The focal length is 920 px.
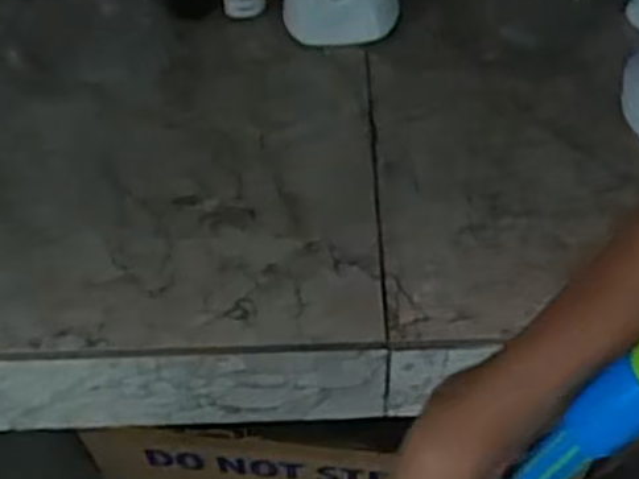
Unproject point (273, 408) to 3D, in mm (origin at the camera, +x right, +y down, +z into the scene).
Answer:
(-28, 103, 572)

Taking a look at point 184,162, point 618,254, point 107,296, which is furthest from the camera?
point 184,162

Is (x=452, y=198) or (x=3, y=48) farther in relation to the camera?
(x=3, y=48)

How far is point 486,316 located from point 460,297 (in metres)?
0.020

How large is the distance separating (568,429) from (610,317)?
51 millimetres

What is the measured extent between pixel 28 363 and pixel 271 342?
0.135m

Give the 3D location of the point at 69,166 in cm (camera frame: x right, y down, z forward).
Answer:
(-16.0, -4.7, 59.5)

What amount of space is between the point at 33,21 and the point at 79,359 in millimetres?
274

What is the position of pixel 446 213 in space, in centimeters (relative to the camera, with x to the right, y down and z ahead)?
(7.8, -1.6, 55.9)

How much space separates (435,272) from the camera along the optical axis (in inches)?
21.18

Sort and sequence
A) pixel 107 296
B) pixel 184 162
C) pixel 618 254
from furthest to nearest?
pixel 184 162
pixel 107 296
pixel 618 254

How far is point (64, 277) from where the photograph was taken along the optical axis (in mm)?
538

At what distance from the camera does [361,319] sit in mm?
515

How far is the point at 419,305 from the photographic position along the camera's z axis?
0.523 m

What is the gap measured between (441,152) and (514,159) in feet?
0.153

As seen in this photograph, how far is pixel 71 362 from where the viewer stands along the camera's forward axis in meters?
0.519

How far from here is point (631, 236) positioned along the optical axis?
1.096 ft

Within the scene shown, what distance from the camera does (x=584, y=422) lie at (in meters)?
0.350

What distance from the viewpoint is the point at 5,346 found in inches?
20.09

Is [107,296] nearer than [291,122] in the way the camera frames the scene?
Yes

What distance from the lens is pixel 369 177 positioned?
0.581 metres

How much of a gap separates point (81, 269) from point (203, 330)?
0.281 feet

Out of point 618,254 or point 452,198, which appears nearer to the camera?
point 618,254
